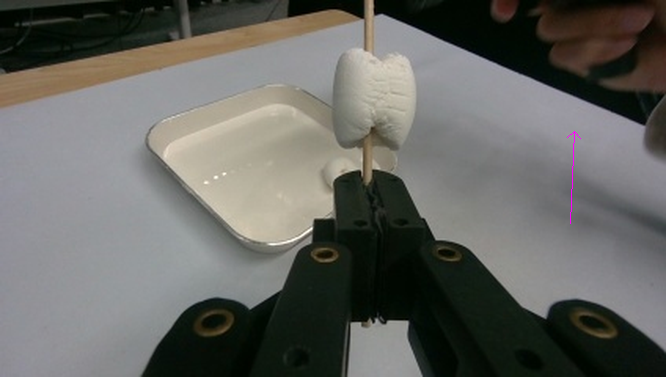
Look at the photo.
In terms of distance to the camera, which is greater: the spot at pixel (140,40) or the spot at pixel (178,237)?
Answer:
spot at pixel (140,40)
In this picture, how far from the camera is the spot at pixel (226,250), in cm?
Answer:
21.1
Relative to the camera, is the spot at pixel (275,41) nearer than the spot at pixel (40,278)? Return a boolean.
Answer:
False
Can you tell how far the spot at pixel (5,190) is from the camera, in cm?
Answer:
21.7
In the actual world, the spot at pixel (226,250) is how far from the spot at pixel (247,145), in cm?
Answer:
10.3
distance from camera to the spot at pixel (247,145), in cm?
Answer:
28.2
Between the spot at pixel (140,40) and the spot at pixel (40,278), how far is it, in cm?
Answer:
189.5
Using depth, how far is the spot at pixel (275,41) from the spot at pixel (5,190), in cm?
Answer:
32.4
